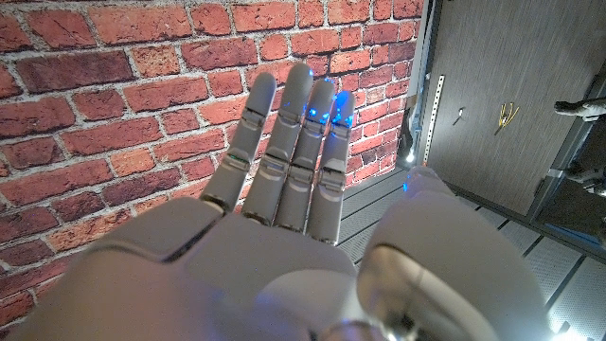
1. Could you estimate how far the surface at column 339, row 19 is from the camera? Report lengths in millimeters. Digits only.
674
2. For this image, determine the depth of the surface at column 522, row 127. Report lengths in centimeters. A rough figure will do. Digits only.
143
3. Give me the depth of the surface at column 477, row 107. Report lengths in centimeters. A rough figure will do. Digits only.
160
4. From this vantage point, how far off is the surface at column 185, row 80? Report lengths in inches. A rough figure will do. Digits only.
21
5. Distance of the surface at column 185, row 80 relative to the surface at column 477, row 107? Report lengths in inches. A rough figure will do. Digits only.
77
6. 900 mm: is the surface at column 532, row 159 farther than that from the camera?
Yep
